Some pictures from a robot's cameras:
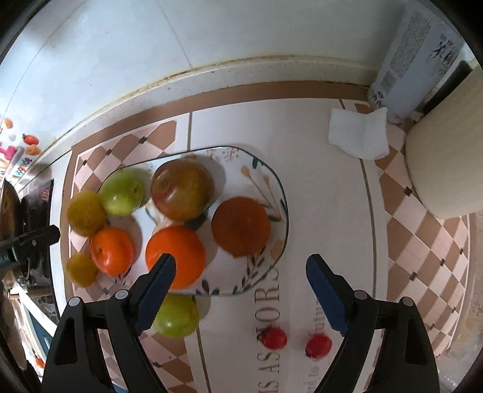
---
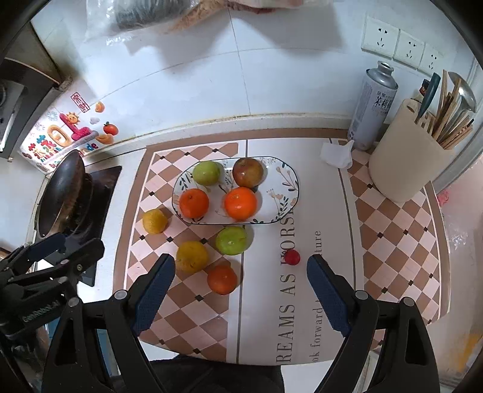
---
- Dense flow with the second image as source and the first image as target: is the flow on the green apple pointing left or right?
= left
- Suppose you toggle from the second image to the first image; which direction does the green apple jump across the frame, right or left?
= left
